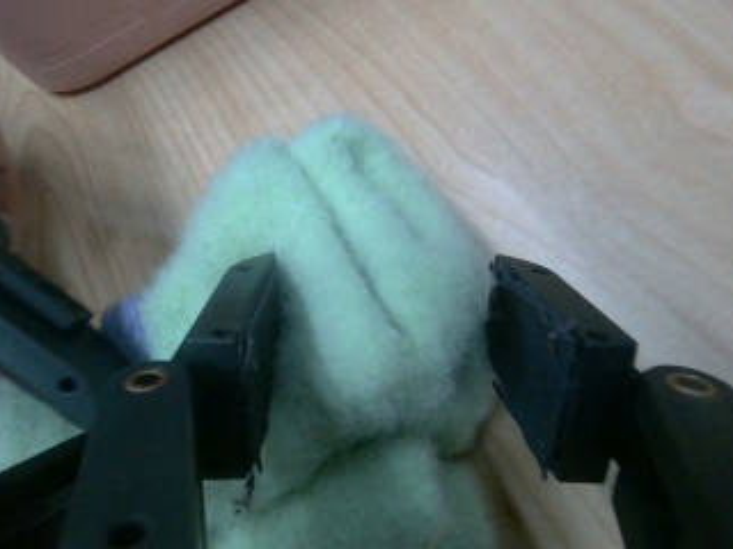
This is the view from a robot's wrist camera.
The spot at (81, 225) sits seventeen centimetres from the camera.
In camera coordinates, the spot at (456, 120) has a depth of fifteen centimetres.
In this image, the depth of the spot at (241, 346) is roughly seven centimetres.
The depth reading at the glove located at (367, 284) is ten centimetres.
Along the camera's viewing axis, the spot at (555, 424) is eight centimetres out.
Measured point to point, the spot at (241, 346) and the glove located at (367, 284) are three centimetres apart.
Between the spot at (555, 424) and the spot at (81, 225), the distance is sixteen centimetres.
